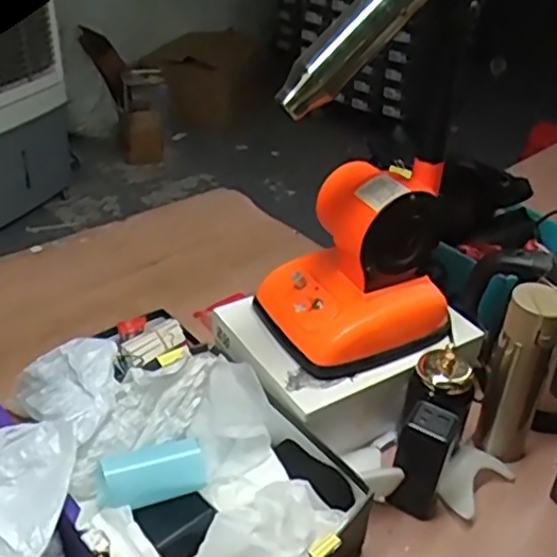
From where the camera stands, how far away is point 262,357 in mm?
828

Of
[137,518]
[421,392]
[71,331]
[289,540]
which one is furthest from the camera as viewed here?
[71,331]

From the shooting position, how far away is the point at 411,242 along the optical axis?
80.4cm

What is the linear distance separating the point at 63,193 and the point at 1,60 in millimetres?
605

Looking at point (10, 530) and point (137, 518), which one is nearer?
point (10, 530)

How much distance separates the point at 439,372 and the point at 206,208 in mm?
634

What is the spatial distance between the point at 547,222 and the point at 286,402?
1.911ft

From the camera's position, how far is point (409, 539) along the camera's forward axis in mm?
763

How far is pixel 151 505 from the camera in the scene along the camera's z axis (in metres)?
0.719

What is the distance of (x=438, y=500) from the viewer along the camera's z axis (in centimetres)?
79.1

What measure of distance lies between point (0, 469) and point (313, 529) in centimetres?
31.2

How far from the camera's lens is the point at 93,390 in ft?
2.508

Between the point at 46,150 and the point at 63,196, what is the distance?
0.748 feet

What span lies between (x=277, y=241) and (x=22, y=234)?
1.502m

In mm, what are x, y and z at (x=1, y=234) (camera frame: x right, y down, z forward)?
(-983, -158, 2398)

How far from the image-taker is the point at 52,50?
2255 millimetres

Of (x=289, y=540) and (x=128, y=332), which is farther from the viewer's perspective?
(x=128, y=332)

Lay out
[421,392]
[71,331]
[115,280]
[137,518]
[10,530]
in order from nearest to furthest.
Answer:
1. [10,530]
2. [137,518]
3. [421,392]
4. [71,331]
5. [115,280]

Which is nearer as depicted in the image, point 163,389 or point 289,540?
point 289,540

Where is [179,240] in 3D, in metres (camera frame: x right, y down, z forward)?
(-0.181, -0.069, 1.223)

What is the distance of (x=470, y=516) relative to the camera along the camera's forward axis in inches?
30.24

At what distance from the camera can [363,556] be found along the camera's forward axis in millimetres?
740

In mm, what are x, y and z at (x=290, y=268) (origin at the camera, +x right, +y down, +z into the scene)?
(16, -13, 849)
